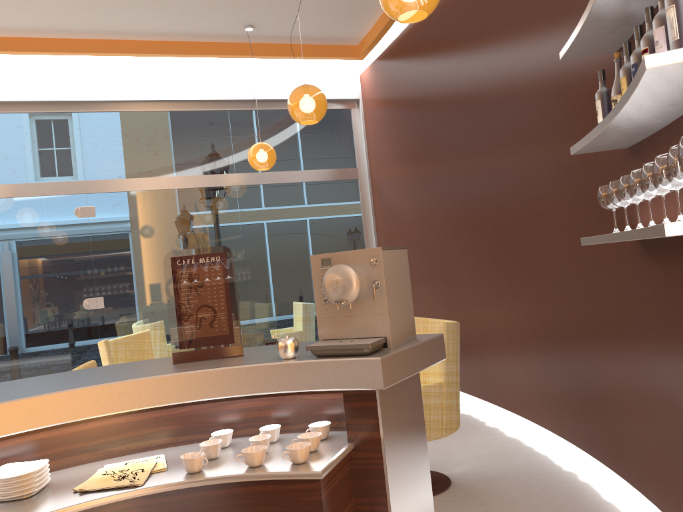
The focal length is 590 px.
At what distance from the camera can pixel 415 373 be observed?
1.99m

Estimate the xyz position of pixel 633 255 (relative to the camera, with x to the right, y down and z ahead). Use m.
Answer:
(1.37, 0.00, 2.77)

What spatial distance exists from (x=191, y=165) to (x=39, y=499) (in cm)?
549

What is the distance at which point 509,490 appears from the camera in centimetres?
345

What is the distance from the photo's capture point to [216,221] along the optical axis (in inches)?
271

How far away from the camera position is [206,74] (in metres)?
6.85

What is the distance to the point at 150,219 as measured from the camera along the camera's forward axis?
6645mm

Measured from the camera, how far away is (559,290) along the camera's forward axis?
3.80 metres

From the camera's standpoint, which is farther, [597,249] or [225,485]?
[597,249]

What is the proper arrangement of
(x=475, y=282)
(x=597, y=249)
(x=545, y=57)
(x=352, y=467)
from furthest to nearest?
(x=475, y=282)
(x=545, y=57)
(x=597, y=249)
(x=352, y=467)

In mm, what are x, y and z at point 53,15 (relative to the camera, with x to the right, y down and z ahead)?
(-2665, -2226, 5476)

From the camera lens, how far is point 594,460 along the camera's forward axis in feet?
12.4

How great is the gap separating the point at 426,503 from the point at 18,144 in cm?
593

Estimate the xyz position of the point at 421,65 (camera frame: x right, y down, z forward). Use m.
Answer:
(0.79, -1.89, 5.84)

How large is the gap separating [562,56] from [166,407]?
2.25 m

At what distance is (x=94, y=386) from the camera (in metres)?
1.85

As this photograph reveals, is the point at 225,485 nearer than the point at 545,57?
Yes

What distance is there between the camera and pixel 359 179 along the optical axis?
7.46 m

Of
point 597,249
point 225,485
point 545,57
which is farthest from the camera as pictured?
point 545,57

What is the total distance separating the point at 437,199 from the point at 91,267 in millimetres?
3773

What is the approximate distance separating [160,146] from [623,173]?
5269 mm

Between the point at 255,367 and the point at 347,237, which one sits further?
the point at 347,237

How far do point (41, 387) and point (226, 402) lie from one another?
60 centimetres
